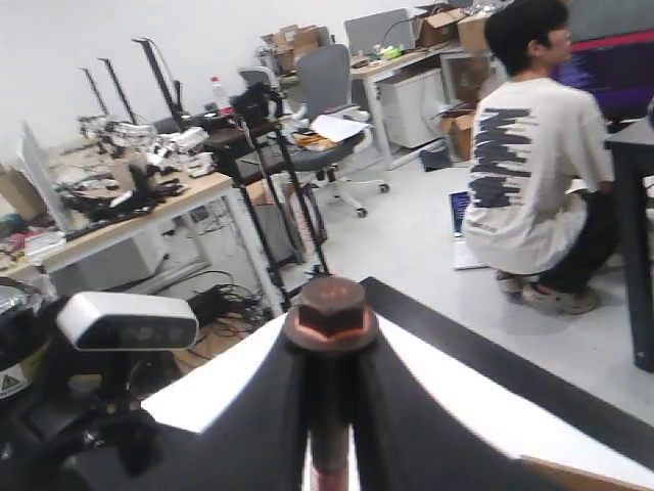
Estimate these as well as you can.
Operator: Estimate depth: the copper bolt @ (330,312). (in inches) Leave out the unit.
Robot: 3.9
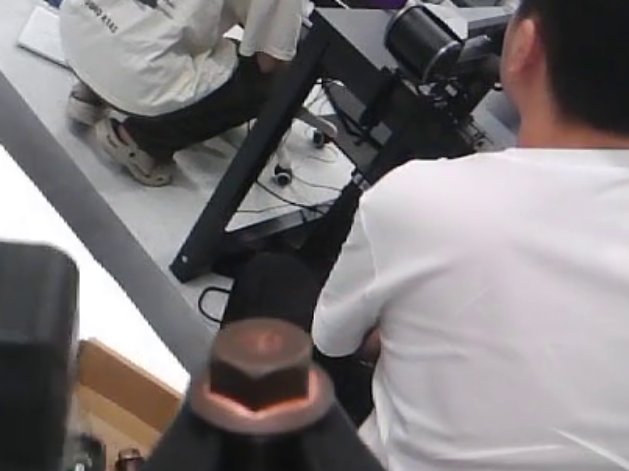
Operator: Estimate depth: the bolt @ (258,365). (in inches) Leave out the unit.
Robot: 3.8
